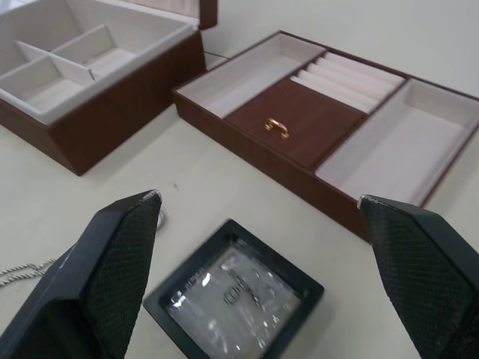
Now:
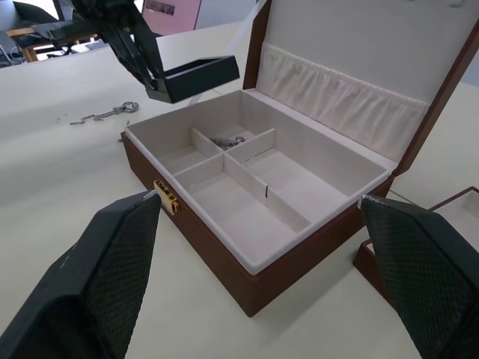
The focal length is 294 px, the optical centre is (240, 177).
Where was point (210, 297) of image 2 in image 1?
[43, 173]
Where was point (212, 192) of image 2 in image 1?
[47, 94]
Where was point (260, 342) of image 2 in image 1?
[87, 190]
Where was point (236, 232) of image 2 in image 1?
hidden
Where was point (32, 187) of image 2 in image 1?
out of view
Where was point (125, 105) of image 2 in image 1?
out of view
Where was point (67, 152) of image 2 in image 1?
out of view
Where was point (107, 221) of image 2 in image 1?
on the gripper
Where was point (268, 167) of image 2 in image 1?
[106, 63]
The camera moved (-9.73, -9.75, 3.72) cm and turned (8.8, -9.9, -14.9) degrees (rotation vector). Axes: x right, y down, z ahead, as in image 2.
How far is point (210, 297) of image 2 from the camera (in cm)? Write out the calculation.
In image 1: (43, 173)
Lens distortion: small
Without the rotation = (43, 173) rotated by (-8.8, 9.9, 14.9) degrees = (111, 176)
Shift in y = 176 - 297 = -121 px
Pixels from centre = 176 - 177 = -1 px
Depth = (focal length * move down - pixels from centre * move ahead) / shift = (294 * (-9.75) - (-1) * 3.72) / (-121) = (-2866.5 - (-3.72)) / (-121) = -2862.78 / (-121) = 23.7 cm
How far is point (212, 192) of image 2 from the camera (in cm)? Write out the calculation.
In image 1: (47, 94)
Lens distortion: small
Without the rotation = (47, 94) rotated by (-8.8, 9.9, 14.9) degrees = (136, 111)
Shift in y = 111 - 192 = -81 px
Pixels from centre = 111 - 177 = -66 px
Depth = (focal length * move down - pixels from centre * move ahead) / shift = (294 * (-9.75) - (-66) * 3.72) / (-81) = (-2866.5 - (-245.52)) / (-81) = -2620.98 / (-81) = 32.4 cm
